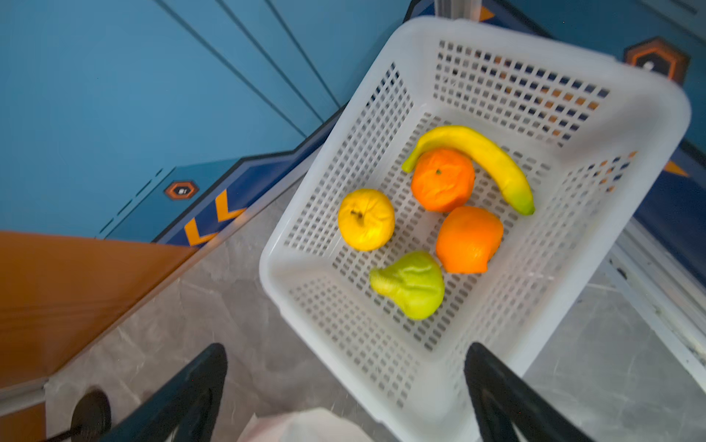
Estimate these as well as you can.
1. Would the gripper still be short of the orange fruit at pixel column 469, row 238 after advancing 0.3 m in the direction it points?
No
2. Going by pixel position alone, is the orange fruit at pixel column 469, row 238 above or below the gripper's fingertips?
The orange fruit at pixel column 469, row 238 appears above the gripper's fingertips in the frame.
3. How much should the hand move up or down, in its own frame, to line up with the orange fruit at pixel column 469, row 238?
Move the gripper 0.048 m down.
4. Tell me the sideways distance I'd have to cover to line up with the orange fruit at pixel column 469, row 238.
Approximately 0.131 m right.
